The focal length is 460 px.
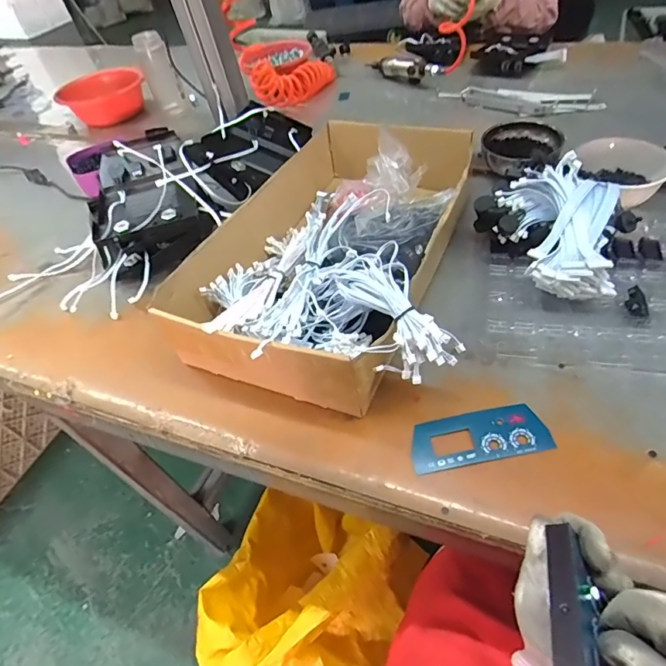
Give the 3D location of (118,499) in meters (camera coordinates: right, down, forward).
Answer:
(-0.614, 0.483, 1.359)

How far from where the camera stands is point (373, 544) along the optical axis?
2.275 feet

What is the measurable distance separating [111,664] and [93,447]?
0.672 meters

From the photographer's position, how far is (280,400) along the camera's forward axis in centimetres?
55.2

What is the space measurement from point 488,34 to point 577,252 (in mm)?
1186

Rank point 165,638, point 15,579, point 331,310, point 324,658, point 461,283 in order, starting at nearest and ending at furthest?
1. point 331,310
2. point 461,283
3. point 324,658
4. point 165,638
5. point 15,579

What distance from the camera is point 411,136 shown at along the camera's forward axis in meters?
0.742

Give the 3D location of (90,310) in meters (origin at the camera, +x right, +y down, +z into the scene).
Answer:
(-0.363, -0.033, 0.721)

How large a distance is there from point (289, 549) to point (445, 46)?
1.297 m

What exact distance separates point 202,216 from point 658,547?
70.6 centimetres

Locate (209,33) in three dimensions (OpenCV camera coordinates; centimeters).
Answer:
(-22.0, -54.3, 86.6)

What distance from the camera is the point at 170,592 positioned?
1.169m

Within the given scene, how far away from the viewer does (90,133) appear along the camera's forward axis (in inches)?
50.49

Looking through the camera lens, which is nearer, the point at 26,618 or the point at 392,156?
the point at 392,156

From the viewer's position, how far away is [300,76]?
1146mm

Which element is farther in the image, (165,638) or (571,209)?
(165,638)

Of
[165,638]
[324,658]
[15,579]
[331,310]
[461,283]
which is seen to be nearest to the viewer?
[331,310]

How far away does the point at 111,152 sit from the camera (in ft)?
2.617

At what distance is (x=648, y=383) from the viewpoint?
47.3 cm

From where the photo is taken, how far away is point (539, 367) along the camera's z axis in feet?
1.686

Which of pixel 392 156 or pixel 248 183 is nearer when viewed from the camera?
pixel 392 156

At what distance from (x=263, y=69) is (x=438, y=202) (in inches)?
27.18

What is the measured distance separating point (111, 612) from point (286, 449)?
102.6 centimetres
